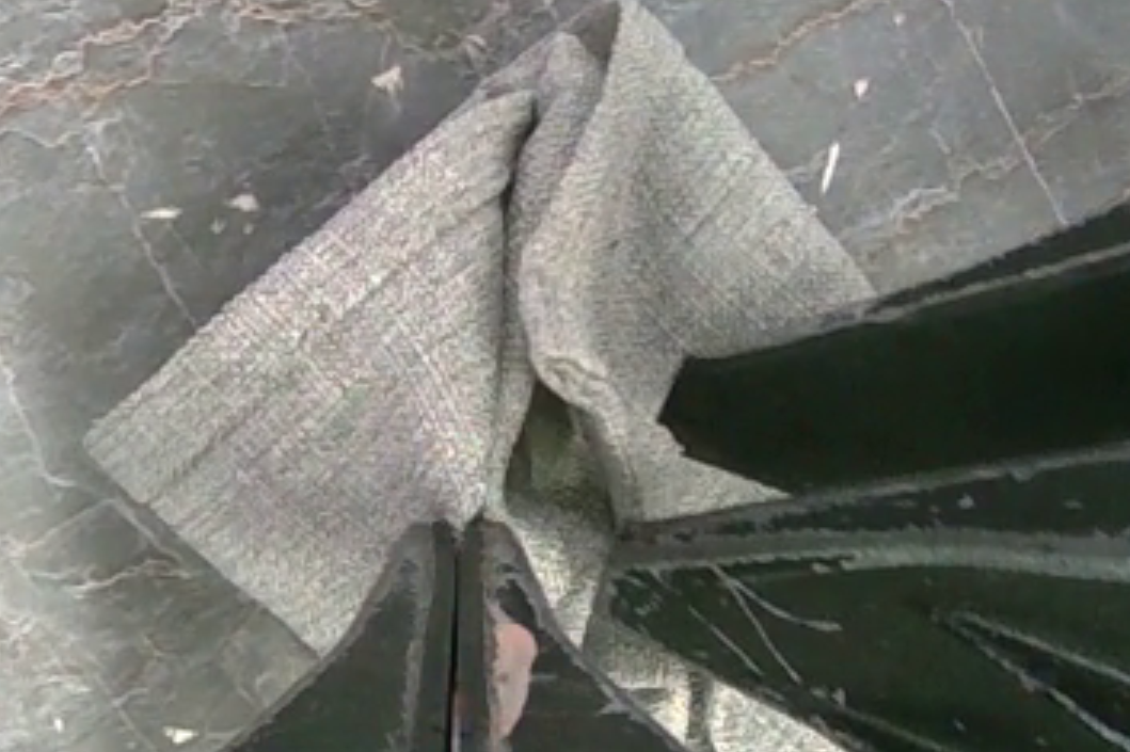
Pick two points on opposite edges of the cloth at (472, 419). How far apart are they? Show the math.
True span ≈ 8.6 cm
Endpoints: (261, 602), (769, 163)
Apparent span = sqrt((769 - 261)^2 + (602 - 163)^2) = 671 px
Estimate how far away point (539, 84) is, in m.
0.174
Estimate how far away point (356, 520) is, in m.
0.158
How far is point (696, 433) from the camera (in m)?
0.168
